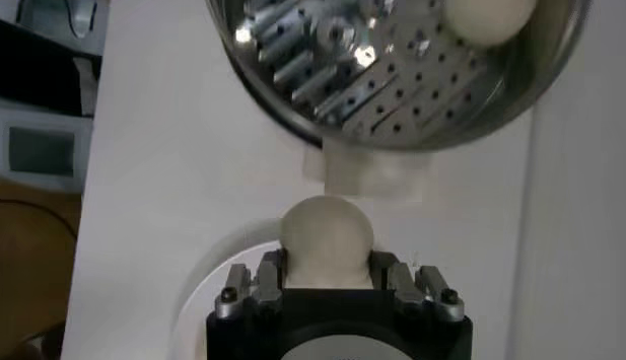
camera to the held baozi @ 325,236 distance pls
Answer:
About 22.2 centimeters
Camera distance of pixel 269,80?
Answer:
About 29.9 centimeters
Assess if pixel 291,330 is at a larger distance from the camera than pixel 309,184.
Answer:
No
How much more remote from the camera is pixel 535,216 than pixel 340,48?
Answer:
About 17.2 centimeters
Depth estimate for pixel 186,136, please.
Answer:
About 43.4 centimeters
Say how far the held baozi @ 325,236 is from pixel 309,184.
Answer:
About 22.9 centimeters
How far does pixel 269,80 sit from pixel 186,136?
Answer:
About 18.8 centimeters
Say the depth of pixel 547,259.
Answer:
About 47.3 centimeters
